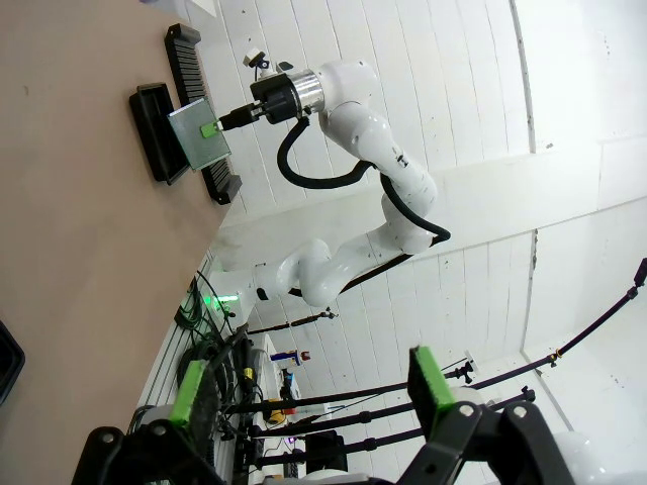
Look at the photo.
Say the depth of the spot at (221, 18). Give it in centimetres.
168.4
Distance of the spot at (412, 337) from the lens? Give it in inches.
107.2
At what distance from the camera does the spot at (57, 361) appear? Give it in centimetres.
28.7
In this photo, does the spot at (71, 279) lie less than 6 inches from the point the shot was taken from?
no
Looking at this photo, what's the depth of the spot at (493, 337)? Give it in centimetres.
278.5
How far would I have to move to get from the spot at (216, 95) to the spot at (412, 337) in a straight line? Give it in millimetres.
2211
